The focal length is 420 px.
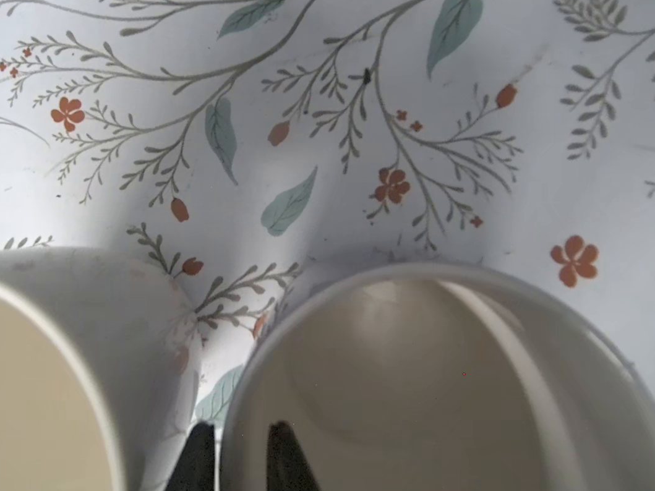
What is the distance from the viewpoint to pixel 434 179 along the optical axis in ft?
0.568

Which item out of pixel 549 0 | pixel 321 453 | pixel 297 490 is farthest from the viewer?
pixel 549 0

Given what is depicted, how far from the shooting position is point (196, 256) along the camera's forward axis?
170 mm

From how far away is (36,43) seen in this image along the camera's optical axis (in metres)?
0.159

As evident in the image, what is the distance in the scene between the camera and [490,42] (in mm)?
170

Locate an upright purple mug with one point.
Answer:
[440,392]

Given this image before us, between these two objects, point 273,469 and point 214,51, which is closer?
point 273,469

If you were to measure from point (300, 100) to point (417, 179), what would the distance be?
0.180 feet

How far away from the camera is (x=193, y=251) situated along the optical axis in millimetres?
170

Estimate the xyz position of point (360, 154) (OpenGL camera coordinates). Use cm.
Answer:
(1.1, 3.5, -17.1)

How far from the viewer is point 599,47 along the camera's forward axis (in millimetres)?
173

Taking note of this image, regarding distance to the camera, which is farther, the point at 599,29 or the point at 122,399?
the point at 599,29

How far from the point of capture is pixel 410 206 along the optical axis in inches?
6.83

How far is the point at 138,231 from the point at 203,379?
0.066 metres

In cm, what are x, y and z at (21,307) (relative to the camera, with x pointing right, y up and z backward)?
(-5.7, -1.1, -6.9)

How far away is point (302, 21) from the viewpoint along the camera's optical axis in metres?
0.166

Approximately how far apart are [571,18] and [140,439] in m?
0.195

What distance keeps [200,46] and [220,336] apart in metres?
0.116
